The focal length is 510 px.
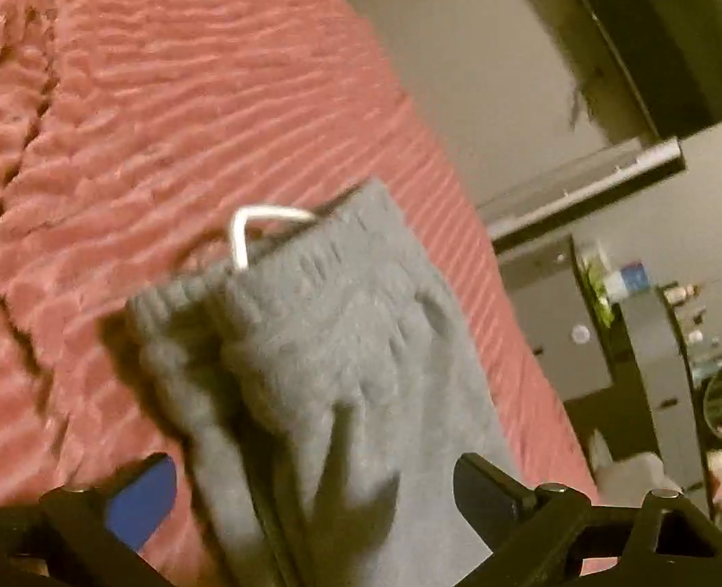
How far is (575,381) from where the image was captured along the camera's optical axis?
1499 millimetres

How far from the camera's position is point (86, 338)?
163 mm

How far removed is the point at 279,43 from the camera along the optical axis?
1.144 ft

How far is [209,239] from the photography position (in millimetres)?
232

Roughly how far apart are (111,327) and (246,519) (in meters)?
0.084

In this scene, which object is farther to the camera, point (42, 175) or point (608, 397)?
point (608, 397)

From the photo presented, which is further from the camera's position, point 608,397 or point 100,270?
point 608,397

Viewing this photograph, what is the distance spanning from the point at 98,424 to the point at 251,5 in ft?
1.046

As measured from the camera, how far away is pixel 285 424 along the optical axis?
0.519 ft

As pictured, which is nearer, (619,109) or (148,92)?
(148,92)

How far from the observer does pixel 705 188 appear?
1484 mm

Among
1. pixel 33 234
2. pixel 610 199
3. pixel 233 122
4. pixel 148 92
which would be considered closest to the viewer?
pixel 33 234

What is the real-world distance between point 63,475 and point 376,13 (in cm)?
195.0

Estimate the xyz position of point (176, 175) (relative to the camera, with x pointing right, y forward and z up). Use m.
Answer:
(-0.084, 0.226, 0.056)

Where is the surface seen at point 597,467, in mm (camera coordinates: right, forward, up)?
(767, 1475, -535)

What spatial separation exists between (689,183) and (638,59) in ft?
1.471

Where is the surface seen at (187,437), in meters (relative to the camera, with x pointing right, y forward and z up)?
(-0.063, 0.176, -0.052)

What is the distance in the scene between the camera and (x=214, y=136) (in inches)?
10.08

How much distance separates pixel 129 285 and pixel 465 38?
181.1 centimetres

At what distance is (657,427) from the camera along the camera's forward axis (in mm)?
1445

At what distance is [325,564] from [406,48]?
6.202 ft

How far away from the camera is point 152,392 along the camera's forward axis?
175 millimetres

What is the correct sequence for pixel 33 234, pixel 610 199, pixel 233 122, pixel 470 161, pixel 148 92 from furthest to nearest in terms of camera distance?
pixel 470 161
pixel 610 199
pixel 233 122
pixel 148 92
pixel 33 234
